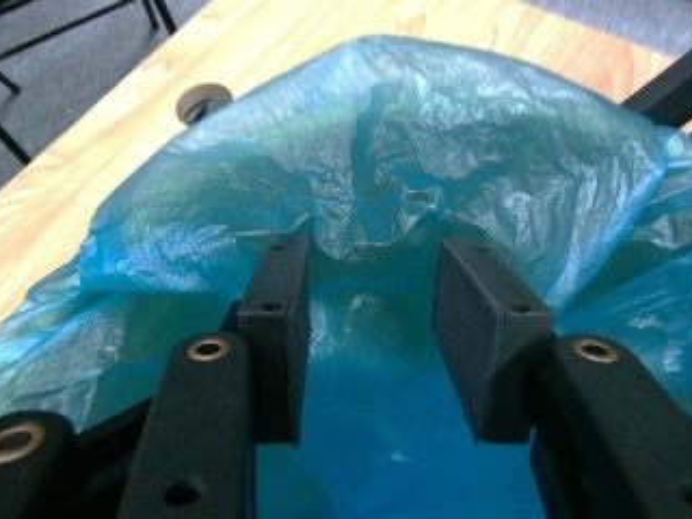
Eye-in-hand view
The camera sees point x=33, y=200 at a depth of 0.36 m.
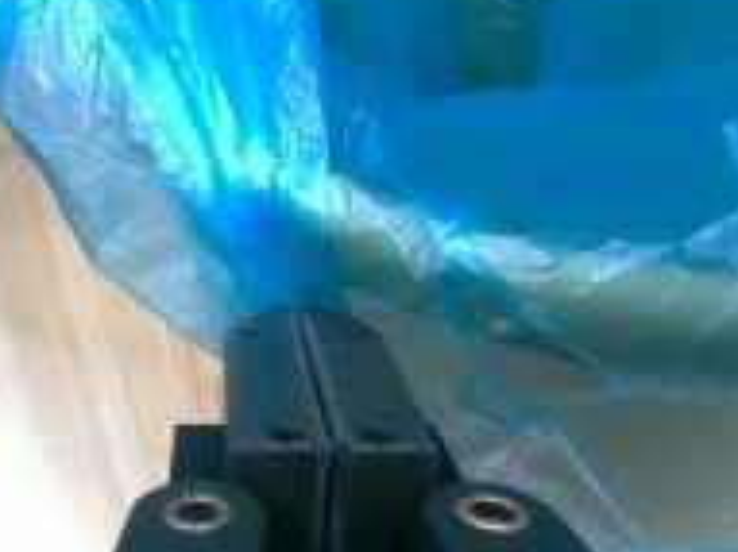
The camera sees point x=272, y=399 at a depth of 0.09 m.
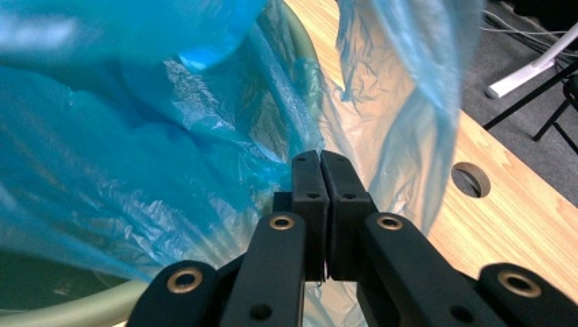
The camera sees point x=367, y=262 at a depth of 0.07 m.
